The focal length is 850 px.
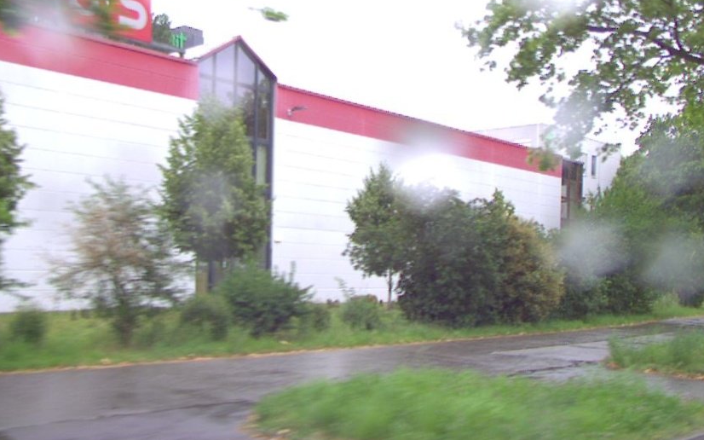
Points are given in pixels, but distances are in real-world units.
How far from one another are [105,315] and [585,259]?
16.6 m

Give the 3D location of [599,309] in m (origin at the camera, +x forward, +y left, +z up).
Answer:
(28.42, -8.09, -2.89)

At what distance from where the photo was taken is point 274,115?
1386 inches

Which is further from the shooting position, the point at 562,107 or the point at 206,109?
the point at 206,109

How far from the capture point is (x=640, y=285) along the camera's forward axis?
32.3 m

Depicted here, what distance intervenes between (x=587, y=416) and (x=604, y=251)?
21.6m

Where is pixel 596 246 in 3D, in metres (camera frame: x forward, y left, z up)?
(26.11, -7.31, -0.77)

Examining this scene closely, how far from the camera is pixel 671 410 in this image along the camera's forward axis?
29.0 feet

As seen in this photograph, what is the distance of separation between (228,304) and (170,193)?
9.88 meters

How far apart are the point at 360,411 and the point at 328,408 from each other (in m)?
0.37

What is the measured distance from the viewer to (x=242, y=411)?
9092mm

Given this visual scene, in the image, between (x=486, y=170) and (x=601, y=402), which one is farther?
(x=486, y=170)

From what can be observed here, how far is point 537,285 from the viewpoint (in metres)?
23.2

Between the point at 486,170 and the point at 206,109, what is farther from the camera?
the point at 486,170

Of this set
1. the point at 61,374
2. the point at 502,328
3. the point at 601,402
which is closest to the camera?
the point at 601,402

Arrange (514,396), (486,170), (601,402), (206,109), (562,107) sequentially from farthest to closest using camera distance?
(486,170)
(206,109)
(562,107)
(514,396)
(601,402)

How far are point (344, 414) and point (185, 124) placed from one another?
19.8 m

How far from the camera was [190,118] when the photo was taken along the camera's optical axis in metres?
26.1

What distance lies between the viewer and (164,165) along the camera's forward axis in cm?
3049

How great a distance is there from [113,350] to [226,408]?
5.10 meters

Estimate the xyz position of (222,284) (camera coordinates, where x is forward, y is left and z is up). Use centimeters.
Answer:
(1651, 256, -122)

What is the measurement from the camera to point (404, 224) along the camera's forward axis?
21501 millimetres

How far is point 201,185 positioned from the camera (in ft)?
82.5
